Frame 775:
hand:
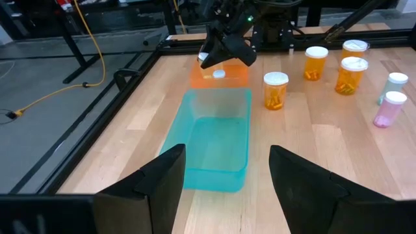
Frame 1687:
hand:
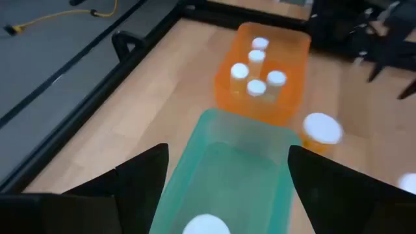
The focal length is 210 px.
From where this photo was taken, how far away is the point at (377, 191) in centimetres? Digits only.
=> 6.0
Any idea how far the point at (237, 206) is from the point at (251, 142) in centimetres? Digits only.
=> 9.0
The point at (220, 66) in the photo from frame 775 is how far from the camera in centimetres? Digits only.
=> 47.3
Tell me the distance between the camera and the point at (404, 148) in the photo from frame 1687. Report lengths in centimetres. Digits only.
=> 31.9
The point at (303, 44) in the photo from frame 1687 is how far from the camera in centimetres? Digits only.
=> 37.0
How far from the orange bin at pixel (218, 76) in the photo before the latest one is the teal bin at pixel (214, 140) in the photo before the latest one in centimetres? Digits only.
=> 13.9
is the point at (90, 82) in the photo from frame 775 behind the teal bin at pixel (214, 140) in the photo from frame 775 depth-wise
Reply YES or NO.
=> YES
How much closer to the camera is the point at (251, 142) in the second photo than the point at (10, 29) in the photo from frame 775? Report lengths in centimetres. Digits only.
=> 331.4
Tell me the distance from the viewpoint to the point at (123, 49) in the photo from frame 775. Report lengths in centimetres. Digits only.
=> 301.3
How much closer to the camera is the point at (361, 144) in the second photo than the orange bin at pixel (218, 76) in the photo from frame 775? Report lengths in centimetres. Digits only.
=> 12.3
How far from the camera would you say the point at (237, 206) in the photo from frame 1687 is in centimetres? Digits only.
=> 27.0
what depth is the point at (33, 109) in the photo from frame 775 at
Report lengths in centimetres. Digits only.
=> 218.4
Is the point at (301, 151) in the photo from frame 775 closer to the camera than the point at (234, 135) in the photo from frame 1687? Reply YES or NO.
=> NO
